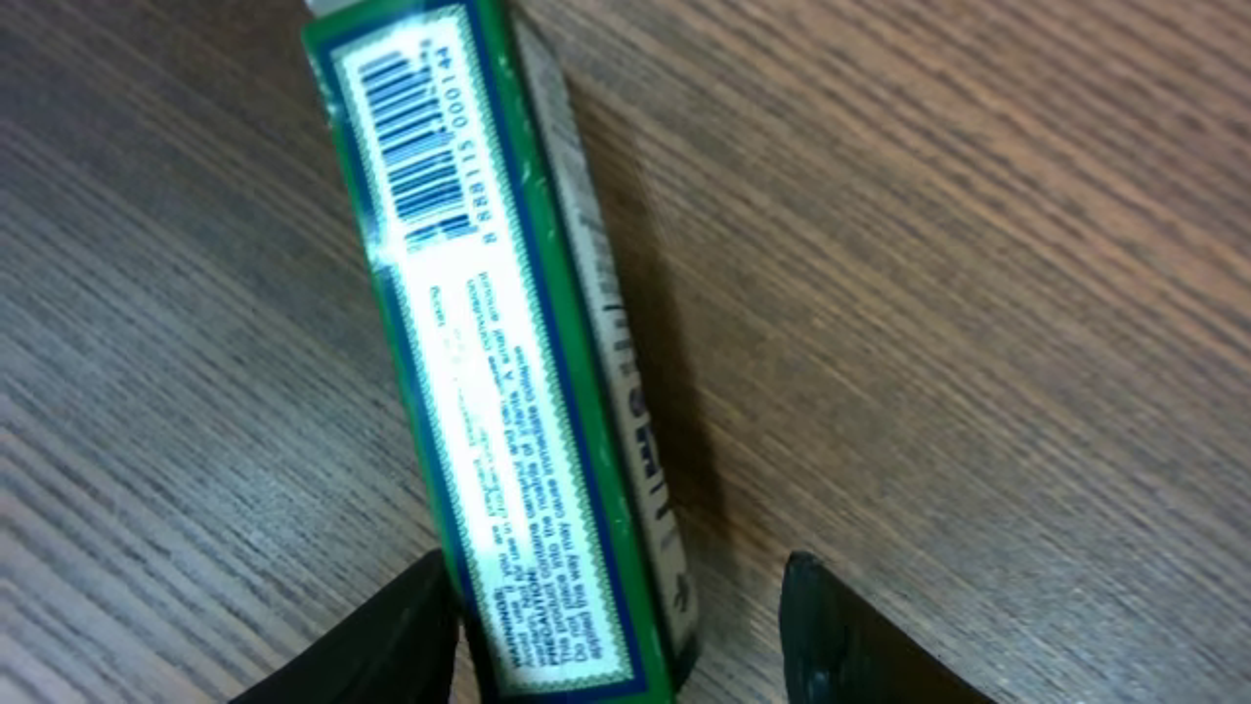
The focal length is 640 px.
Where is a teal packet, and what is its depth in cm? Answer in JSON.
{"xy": [454, 130], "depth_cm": 7.5}
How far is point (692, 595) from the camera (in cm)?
8.7
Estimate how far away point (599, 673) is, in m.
0.078
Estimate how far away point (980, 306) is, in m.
0.098
